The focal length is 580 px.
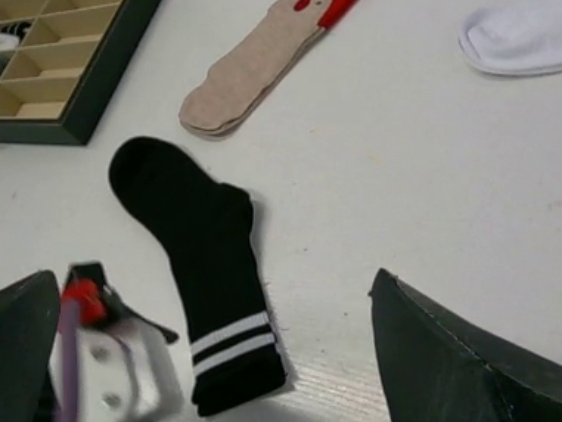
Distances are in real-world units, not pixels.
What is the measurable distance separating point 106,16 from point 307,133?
1.193 feet

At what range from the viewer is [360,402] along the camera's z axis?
15.66 inches

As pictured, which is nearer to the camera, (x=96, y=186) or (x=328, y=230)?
(x=328, y=230)

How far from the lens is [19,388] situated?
11.9 cm

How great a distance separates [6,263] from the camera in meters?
0.62

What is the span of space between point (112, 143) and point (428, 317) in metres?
0.59

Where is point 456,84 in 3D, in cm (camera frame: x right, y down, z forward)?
(14.5, -10.5, 49.6)

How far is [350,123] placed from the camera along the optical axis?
1.708 ft

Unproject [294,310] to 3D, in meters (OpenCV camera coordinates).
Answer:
(0.009, 0.078, 0.453)

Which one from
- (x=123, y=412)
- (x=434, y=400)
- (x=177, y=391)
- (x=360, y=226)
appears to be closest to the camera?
(x=434, y=400)

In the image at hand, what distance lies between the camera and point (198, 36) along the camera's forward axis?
678 mm

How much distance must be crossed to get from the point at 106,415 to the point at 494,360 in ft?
0.57

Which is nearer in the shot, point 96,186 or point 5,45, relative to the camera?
point 96,186

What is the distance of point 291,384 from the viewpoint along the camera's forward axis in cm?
42.4

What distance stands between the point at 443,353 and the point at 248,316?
1.207 feet

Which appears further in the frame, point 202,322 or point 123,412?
point 202,322

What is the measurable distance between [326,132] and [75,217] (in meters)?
0.29

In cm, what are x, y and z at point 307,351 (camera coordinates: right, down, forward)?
(1.9, 10.4, 43.1)

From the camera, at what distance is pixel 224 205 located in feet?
1.69

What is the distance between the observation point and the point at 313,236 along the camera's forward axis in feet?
1.57

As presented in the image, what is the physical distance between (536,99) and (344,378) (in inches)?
10.14

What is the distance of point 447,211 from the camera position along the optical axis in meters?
0.44

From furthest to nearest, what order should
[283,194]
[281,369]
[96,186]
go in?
1. [96,186]
2. [283,194]
3. [281,369]
